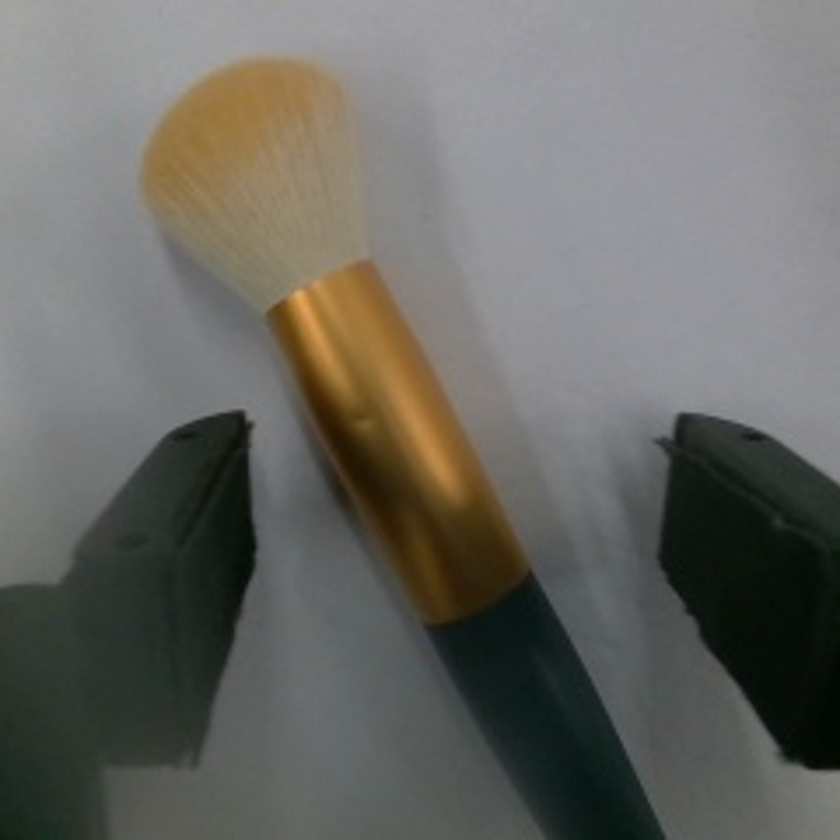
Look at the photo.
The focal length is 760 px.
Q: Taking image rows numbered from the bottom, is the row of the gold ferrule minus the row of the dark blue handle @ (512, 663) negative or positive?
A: positive
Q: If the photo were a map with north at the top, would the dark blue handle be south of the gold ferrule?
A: yes
